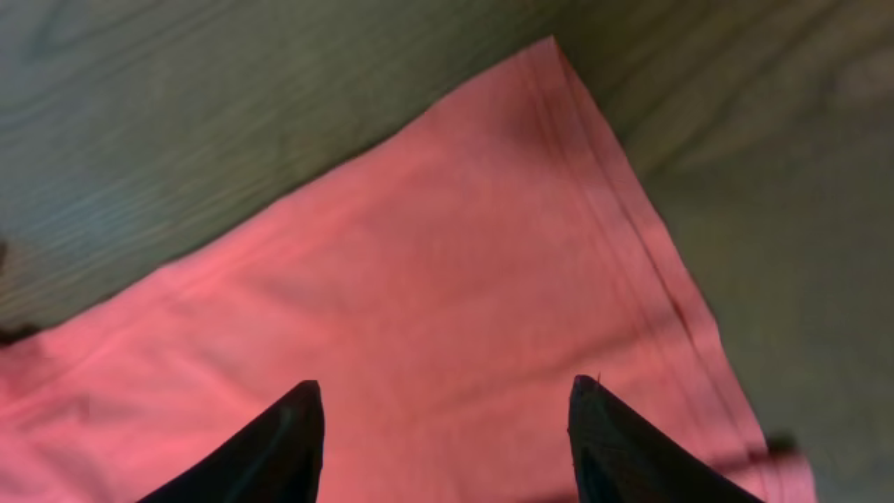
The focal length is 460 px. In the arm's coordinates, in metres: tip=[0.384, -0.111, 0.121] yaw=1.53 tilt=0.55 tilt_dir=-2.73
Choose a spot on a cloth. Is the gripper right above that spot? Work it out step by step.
Cloth: at (461, 274)
Where the gripper would land: (513, 335)
Error right in the image ~ -0.026 m
Error up in the image ~ 0.030 m
Image right, in the arm's axes = (cos(yaw), sin(yaw)) = (cos(1.53), sin(1.53)) = (0.041, 0.999)
Image up, in the arm's axes = (-sin(yaw), cos(yaw)) = (-0.999, 0.041)
Move = error right * image right + error up * image up = -0.026 * (0.041, 0.999) + 0.030 * (-0.999, 0.041) = (-0.031, -0.025) m
New position = tip + move = (0.384, -0.111) + (-0.031, -0.025) = (0.353, -0.136) m
Distance to move = sqrt((-0.031)**2 + (-0.025)**2) = 0.040 m
Lined up (within 0.02 m)? 0.040 >= 0.02, so no
